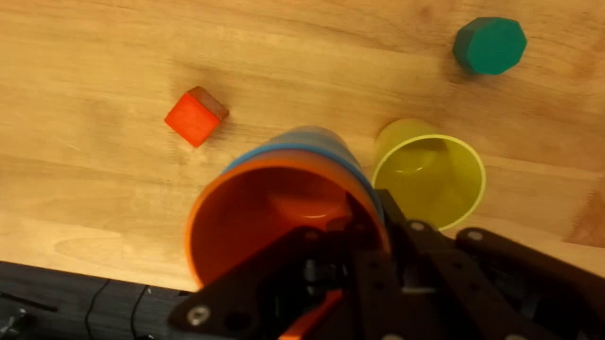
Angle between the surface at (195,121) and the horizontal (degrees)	1
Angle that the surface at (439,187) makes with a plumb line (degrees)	8
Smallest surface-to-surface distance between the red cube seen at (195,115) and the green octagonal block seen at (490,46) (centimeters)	19.2
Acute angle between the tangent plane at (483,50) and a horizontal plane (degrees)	3
